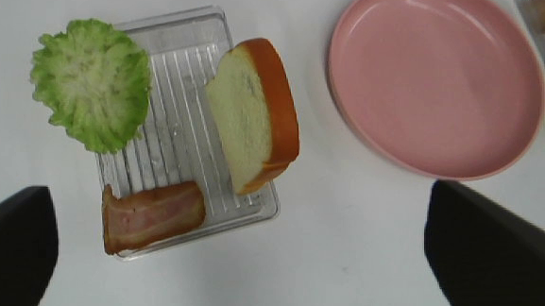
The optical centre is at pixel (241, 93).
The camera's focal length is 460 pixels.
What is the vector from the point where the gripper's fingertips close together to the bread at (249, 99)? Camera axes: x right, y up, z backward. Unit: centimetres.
[0.6, 2.7, -20.9]
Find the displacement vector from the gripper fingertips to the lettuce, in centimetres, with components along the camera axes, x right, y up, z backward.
[-12.5, 4.8, -26.7]
